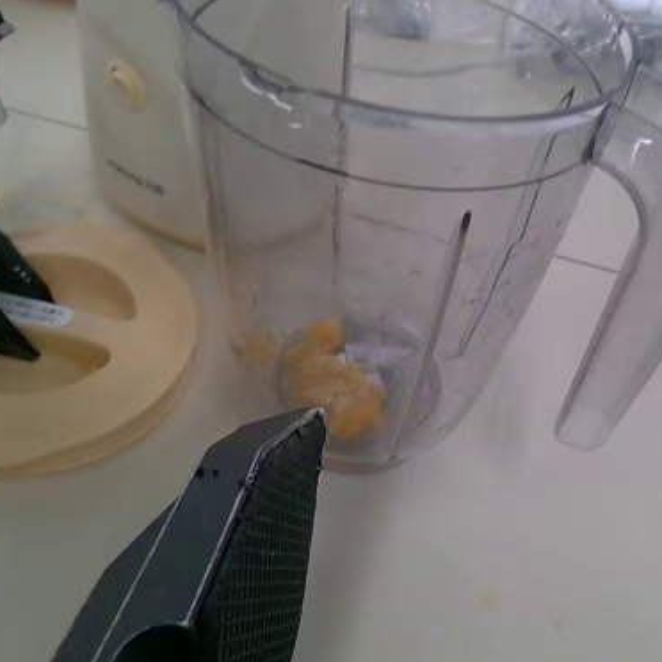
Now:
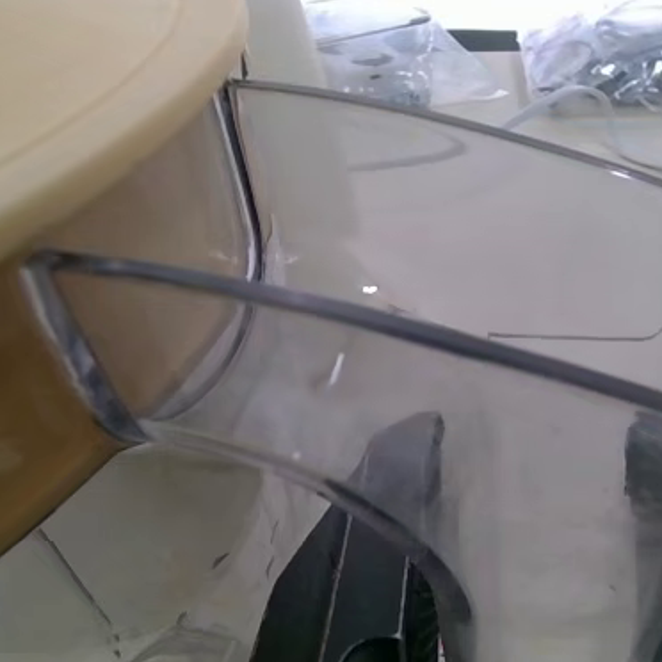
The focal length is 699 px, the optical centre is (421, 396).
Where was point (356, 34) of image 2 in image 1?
out of view
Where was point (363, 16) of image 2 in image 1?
out of view
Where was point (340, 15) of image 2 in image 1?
out of view
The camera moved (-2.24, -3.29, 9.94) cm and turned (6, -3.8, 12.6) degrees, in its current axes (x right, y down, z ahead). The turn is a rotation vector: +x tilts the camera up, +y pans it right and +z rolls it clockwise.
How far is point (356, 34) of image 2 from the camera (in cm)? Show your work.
In image 1: out of view, so can't triangulate
Depth by eye ≈ 48.5 cm
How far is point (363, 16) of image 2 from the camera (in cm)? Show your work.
In image 1: out of view, so can't triangulate
Depth by eye ≈ 48.7 cm
